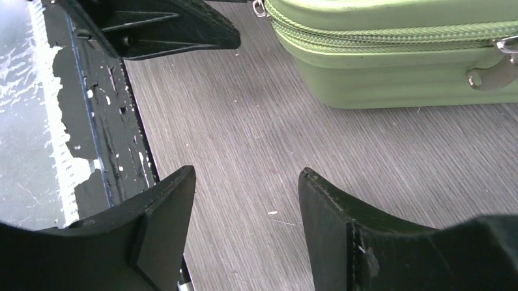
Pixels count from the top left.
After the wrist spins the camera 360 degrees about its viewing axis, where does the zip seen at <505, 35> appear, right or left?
right

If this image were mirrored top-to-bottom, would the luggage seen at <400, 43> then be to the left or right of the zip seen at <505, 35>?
left

